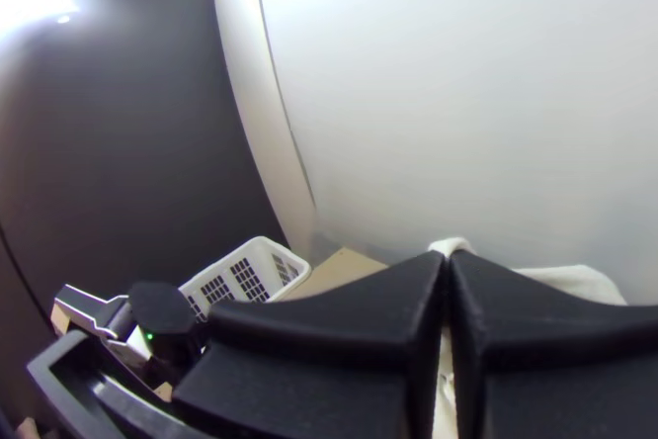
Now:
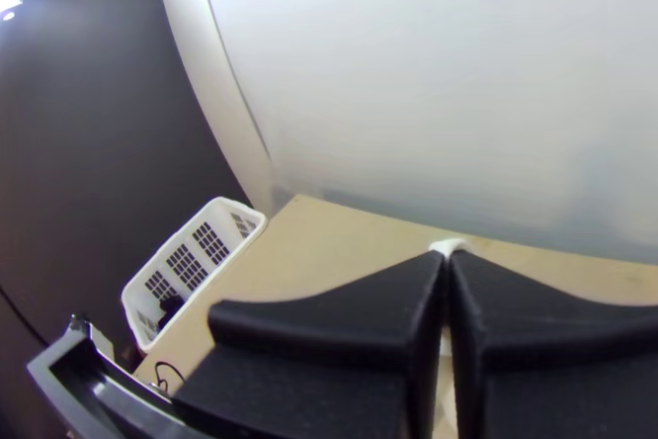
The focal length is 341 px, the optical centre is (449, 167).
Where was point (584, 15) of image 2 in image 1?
[636, 113]
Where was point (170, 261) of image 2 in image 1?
[204, 289]
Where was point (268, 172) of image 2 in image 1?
[311, 218]
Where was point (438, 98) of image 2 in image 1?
[491, 177]
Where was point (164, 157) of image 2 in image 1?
[206, 186]
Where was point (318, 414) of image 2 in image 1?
on the gripper
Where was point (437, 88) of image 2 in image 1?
[491, 168]
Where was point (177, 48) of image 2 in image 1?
[229, 82]
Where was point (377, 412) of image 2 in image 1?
on the gripper
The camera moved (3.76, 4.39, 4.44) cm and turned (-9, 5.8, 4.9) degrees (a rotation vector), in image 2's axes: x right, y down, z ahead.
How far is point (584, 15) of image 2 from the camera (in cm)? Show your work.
Same point in image 1: (636, 113)
Lens distortion: too large to triangulate
Depth ≈ 46.3 cm
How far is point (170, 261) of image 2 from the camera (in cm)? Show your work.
Same point in image 1: (204, 289)
Lens distortion: too large to triangulate
Depth ≈ 84.3 cm
